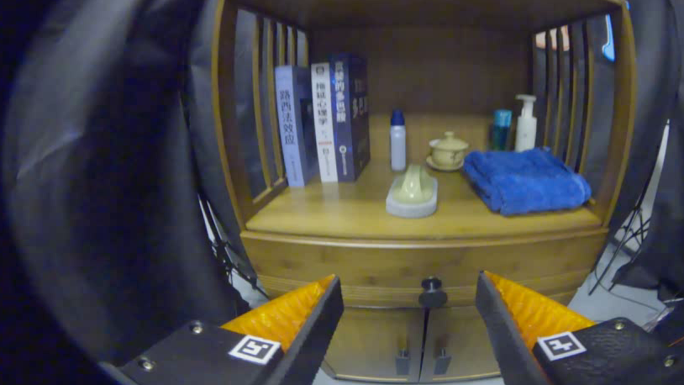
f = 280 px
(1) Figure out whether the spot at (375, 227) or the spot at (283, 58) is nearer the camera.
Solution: The spot at (375, 227) sits closer.
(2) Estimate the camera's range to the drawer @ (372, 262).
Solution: About 33.7 cm from the camera.
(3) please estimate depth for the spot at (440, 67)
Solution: Estimated at 52.3 cm.
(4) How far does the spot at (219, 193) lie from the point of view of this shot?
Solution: 72.8 cm.
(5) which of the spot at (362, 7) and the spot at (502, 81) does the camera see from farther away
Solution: That would be the spot at (502, 81).
